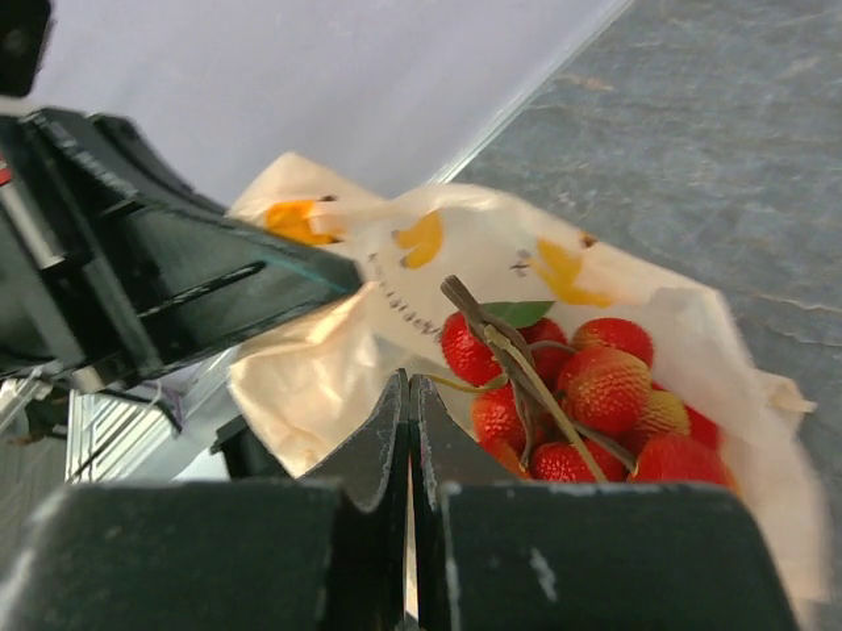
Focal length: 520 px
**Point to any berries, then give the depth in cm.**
(579, 395), 19.3 cm

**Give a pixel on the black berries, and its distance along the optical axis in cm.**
Not in this picture

